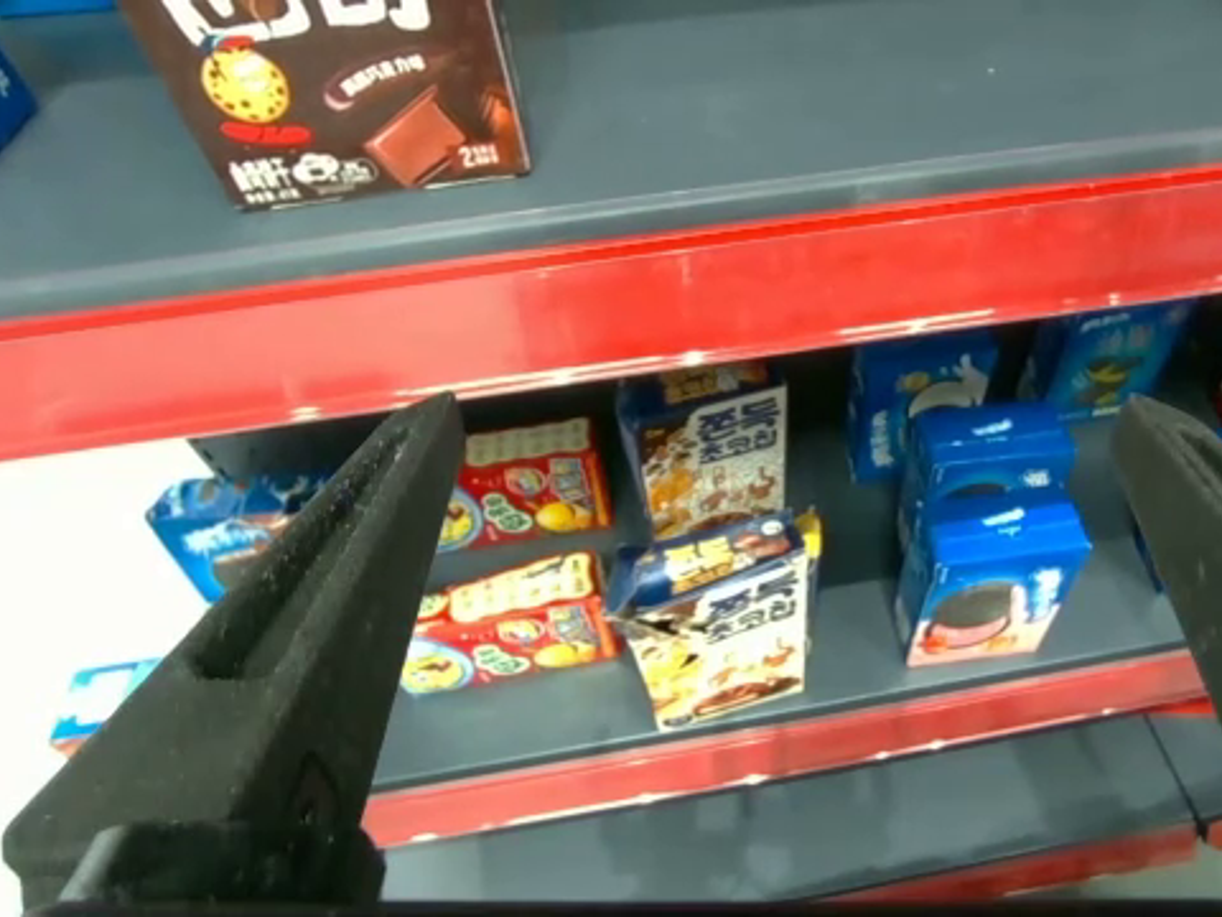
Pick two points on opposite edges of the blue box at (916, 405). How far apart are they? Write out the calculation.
Real size ≈ 9.6 cm
Edge pixels: (849, 415), (982, 397)
Size in the image = √((982 - 849)² + (415 - 397)²) = 134 px
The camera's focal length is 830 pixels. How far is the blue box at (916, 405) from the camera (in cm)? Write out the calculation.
Distance from the camera = focal length × real size / size in the image = 830 × 9.6 / 134 = 59.5 cm
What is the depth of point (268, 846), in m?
0.071
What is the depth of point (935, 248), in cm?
24.0
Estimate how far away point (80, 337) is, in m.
0.215
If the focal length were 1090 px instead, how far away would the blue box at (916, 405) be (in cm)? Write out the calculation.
Distance from the camera = focal length × real size / size in the image = 1090 × 9.6 / 134 = 78.1 cm
